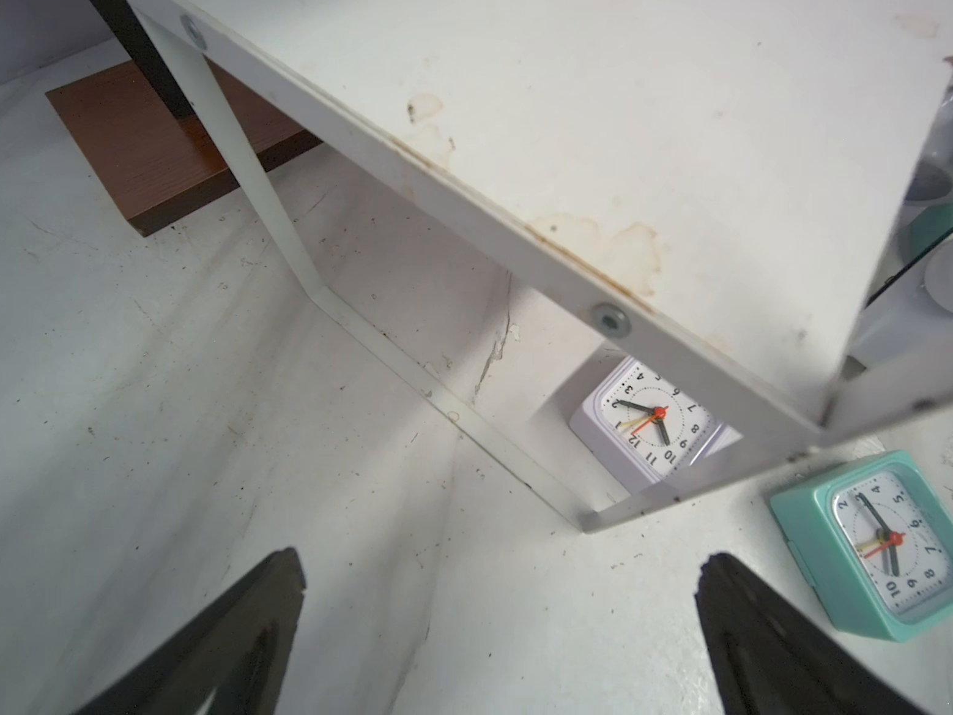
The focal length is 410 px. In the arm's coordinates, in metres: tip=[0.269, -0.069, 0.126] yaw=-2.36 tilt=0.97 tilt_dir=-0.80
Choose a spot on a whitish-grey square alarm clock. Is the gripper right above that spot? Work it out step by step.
Whitish-grey square alarm clock: pixel (647, 430)
Spot straight below the gripper: (504, 581)
Error right in the picture ≈ 0.077 m
Error up in the picture ≈ 0.066 m
Picture right, in the arm's axes = (cos(yaw), sin(yaw)) = (cos(-2.36), sin(-2.36)) = (-0.710, -0.704)
Picture up, in the arm's axes = (-sin(yaw), cos(yaw)) = (0.704, -0.710)
Move = error right × picture right + error up × picture up = 0.077 × (-0.710, -0.704) + 0.066 × (0.704, -0.710) = (-0.008, -0.101) m
Target = tip + move = (0.269, -0.069) + (-0.008, -0.101) = (0.261, -0.170) m
Length of the move = √((-0.008)² + (-0.101)²) = 0.101 m
Lined up (within 0.02 m)? 0.101 ≥ 0.02, so no
